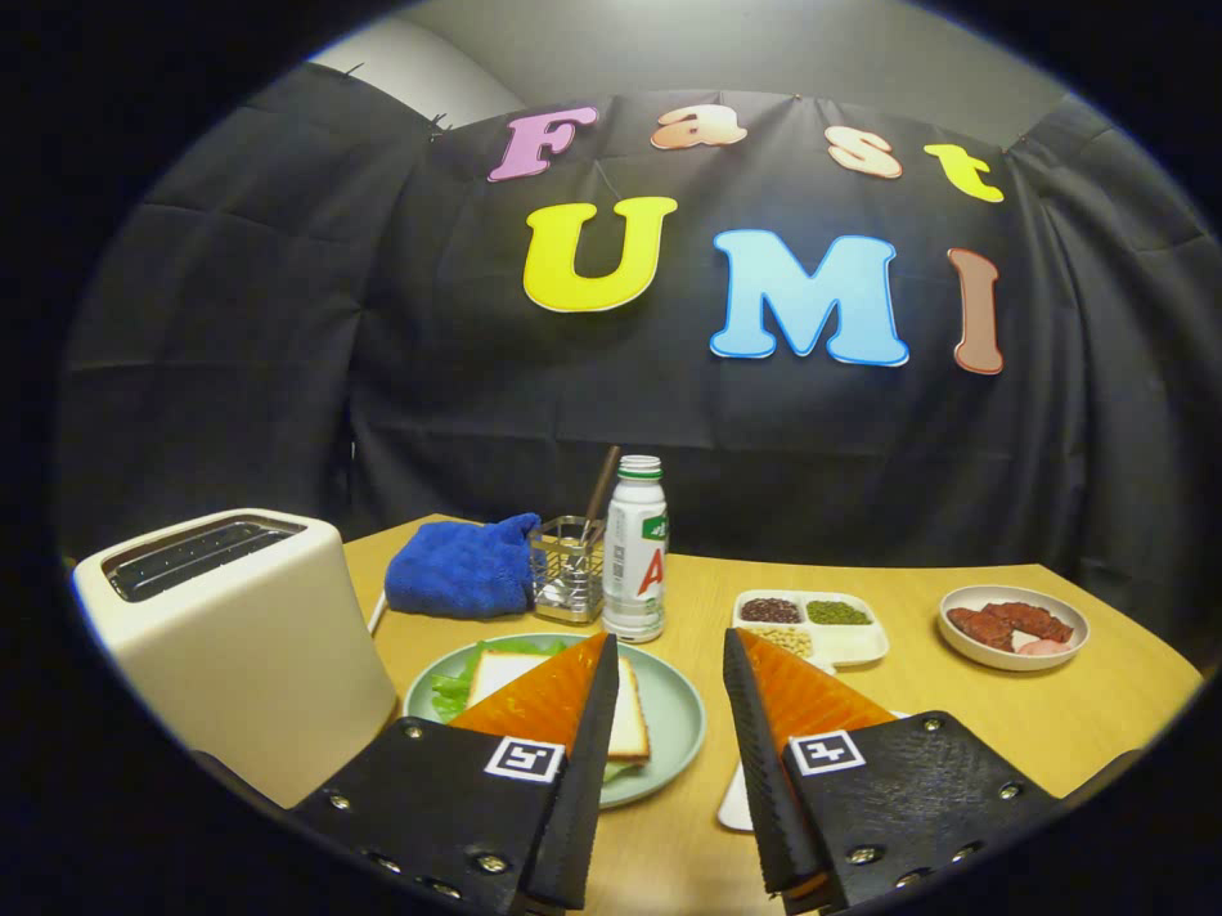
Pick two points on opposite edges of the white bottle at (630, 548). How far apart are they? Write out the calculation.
True size ≈ 5.8 cm
Edge pixels: (603, 547), (666, 550)
Size in pixels = √((666 − 603)² + (550 − 547)²) = 63 px
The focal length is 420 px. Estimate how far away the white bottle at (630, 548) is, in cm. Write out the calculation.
Depth = focal length × true size ÷ size in pixels = 420 × 5.8 ÷ 63 = 38.7 cm
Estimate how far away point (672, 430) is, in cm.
75.3
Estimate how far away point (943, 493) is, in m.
0.714
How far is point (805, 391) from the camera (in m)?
0.714
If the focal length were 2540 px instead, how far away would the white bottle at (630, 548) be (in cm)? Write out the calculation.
Depth = focal length × true size ÷ size in pixels = 2540 × 5.8 ÷ 63 = 233.8 cm
